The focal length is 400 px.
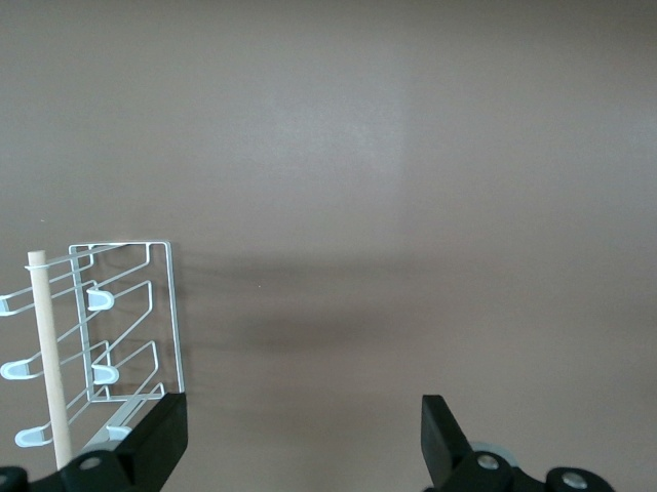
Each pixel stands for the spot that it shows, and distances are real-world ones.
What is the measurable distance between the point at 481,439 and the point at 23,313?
0.695 m

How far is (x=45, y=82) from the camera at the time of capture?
1.661 feet

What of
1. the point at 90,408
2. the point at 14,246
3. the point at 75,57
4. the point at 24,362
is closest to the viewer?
the point at 24,362

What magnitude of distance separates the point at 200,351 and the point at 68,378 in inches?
7.64

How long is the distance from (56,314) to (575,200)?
0.743 meters

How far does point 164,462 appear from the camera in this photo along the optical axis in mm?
131

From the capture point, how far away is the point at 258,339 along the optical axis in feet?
1.869

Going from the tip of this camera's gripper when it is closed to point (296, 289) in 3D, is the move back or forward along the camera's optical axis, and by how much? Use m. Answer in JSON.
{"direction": "forward", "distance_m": 0.395}

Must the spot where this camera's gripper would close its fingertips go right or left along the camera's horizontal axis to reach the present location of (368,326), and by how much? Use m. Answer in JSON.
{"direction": "right", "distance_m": 0.062}

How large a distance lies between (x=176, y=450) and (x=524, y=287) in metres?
0.544

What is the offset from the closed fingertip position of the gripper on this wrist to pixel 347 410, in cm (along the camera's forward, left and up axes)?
(42.7, -3.4, -17.7)

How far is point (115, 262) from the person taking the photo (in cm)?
54.4

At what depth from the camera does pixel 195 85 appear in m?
0.512

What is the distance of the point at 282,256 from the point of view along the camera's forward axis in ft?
1.809

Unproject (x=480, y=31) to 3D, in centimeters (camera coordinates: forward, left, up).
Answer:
(51.2, -19.4, 28.5)

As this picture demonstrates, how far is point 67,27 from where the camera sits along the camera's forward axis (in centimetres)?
49.7

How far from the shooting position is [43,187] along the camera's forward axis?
527mm

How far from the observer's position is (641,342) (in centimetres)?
58.9

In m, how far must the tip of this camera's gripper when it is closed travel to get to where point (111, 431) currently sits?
0.356

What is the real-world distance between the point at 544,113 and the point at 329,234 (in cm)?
33.3

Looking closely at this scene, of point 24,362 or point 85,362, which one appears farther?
point 85,362

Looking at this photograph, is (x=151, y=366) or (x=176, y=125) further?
(x=151, y=366)

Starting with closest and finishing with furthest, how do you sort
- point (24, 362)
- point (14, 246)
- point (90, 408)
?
point (24, 362) → point (14, 246) → point (90, 408)

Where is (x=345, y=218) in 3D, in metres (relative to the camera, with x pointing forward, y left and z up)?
(0.546, -0.019, 0.043)

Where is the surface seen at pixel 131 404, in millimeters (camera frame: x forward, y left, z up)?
(540, 273, -211)

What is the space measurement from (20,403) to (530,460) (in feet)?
2.525

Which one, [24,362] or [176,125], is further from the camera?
[176,125]
